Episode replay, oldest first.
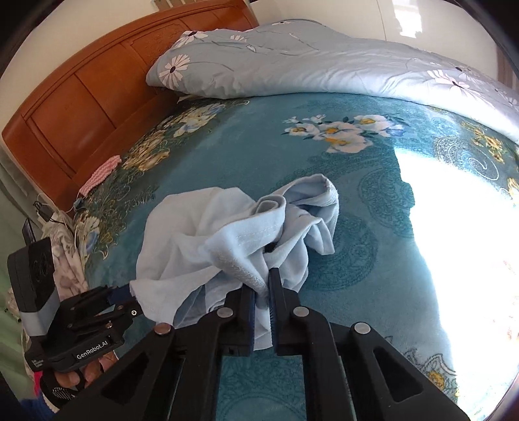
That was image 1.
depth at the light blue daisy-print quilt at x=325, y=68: 381 millimeters.
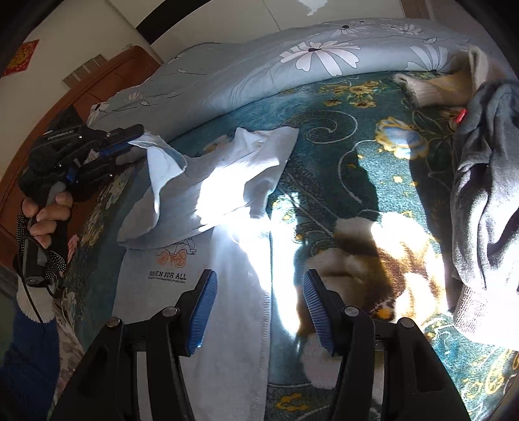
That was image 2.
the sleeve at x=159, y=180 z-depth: 206 millimeters.
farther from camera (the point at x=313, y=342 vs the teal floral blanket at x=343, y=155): The teal floral blanket at x=343, y=155.
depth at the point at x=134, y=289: 269 millimeters.
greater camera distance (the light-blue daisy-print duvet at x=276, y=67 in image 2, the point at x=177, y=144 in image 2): The point at x=177, y=144 in image 2.
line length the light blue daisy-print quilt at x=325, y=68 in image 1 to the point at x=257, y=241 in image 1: 519 millimeters.
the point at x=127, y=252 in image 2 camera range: 337 millimeters.
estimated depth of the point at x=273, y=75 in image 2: 339 millimeters.
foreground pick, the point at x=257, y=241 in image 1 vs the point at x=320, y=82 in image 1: The point at x=257, y=241 in image 1.
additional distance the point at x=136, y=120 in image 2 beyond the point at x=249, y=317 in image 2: 479 millimeters.
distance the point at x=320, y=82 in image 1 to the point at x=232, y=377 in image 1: 577 millimeters.
